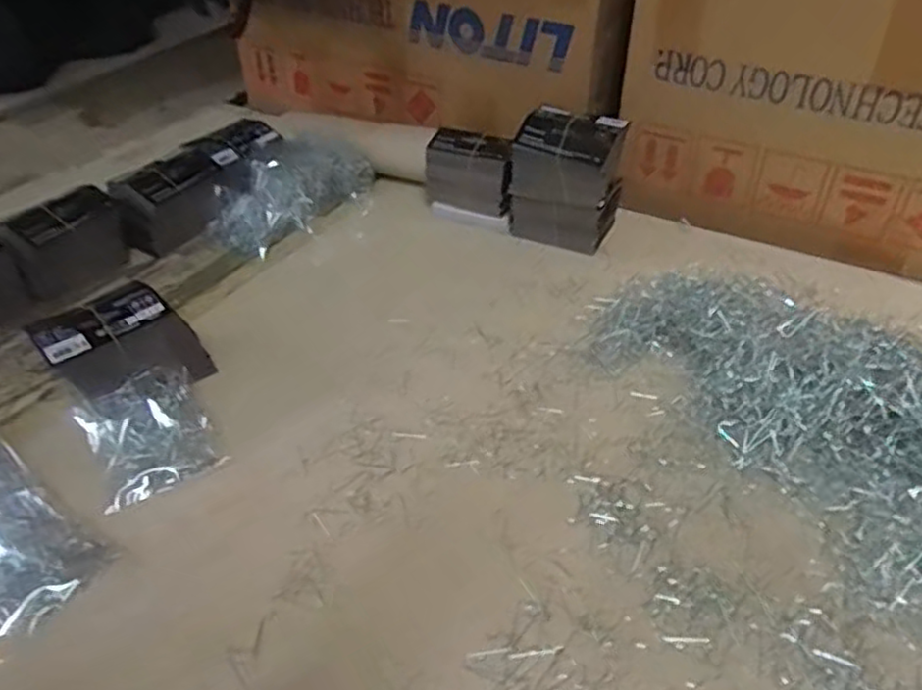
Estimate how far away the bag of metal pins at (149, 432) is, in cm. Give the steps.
Edges: (104, 513), (227, 457)
Physical span ≈ 10.8 cm
Span in pixels = √((227 - 104)² + (513 - 457)²) = 135 px
Focal length ≈ 710 px
Depth = focal length · physical span / span in pixels = 710 · 10.8 / 135 = 56.8 cm
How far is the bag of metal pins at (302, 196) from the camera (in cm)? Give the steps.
Edges: (220, 241), (356, 150)
Physical span ≈ 19.6 cm
Span in pixels = √((356 - 220)² + (241 - 150)²) = 164 px
Depth = focal length · physical span / span in pixels = 710 · 19.6 / 164 = 84.9 cm
